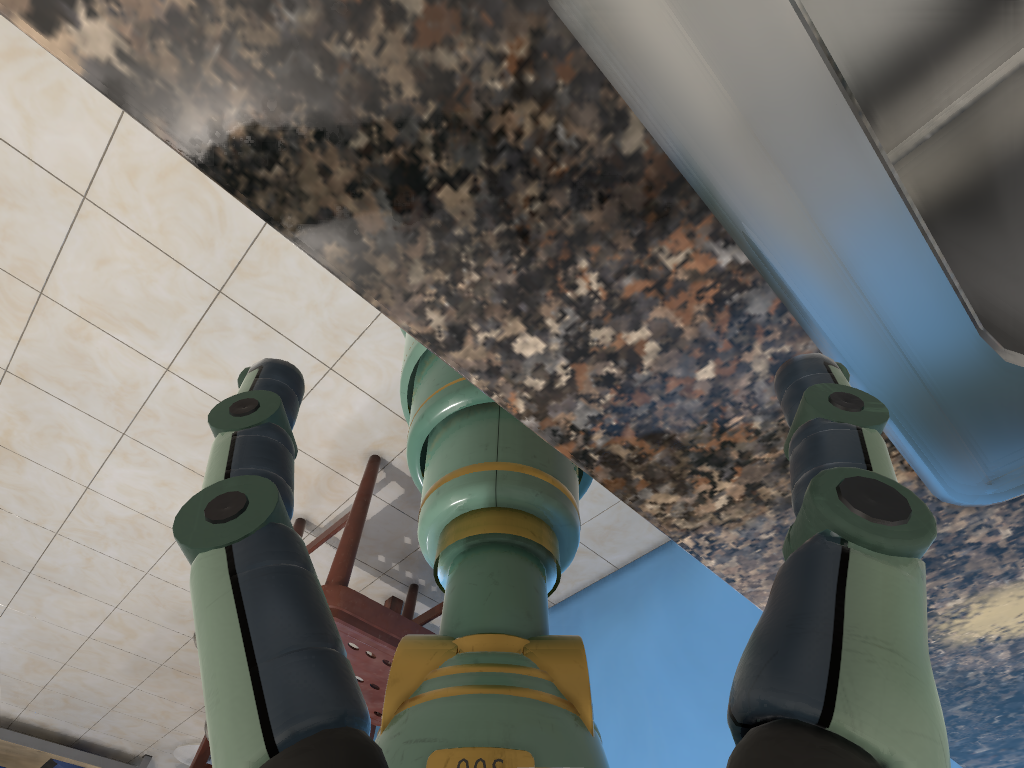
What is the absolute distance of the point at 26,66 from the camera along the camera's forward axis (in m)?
0.888

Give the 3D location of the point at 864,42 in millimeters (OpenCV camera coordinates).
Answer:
(182, -177, 251)

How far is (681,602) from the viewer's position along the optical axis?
56.14 inches

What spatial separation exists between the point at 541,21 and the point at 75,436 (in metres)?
1.792

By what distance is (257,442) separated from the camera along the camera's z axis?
69 mm

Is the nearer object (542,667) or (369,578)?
(542,667)

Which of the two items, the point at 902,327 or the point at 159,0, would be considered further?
the point at 902,327

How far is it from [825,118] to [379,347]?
115.8cm

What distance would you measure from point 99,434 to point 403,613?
1050mm

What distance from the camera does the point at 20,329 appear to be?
1190 millimetres

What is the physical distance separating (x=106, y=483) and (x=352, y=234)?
1827 mm

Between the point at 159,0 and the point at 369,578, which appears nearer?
the point at 159,0

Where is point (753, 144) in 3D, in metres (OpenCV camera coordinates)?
(0.061, -0.060, 0.122)

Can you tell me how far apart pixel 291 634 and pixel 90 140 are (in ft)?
4.321

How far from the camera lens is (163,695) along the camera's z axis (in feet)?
7.332

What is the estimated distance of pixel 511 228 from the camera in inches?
5.41

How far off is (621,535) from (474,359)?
1548 mm

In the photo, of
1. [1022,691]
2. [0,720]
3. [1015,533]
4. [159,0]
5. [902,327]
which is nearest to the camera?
[159,0]

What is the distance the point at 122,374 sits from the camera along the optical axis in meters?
1.259

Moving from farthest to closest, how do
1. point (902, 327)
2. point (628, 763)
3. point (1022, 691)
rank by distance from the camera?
point (628, 763) → point (1022, 691) → point (902, 327)

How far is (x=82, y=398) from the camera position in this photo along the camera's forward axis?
1303mm

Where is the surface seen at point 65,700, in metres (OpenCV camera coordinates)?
(-2.095, 1.485, 2.275)

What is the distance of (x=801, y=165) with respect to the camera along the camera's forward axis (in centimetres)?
12.5
